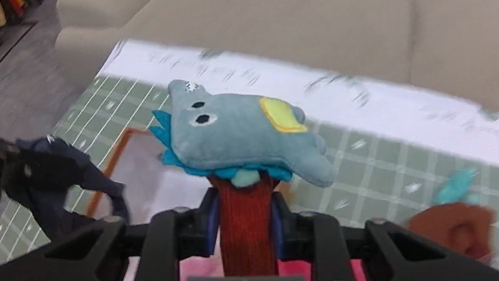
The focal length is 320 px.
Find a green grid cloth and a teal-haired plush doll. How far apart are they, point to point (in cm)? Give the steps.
Green grid cloth: pixel (379, 162), depth ≈ 44.2 cm
Teal-haired plush doll: pixel (232, 137), depth ≈ 13.1 cm
Difference across the image ≈ 20.8 cm
Depth difference = 44.2 − 13.1 = 31.1 cm
Distance = √(difference across the image² + depth difference²) = √(20.8² + 31.1²) = 37.4 cm
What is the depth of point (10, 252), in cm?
44.8
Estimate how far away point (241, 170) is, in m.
0.132
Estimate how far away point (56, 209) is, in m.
0.169
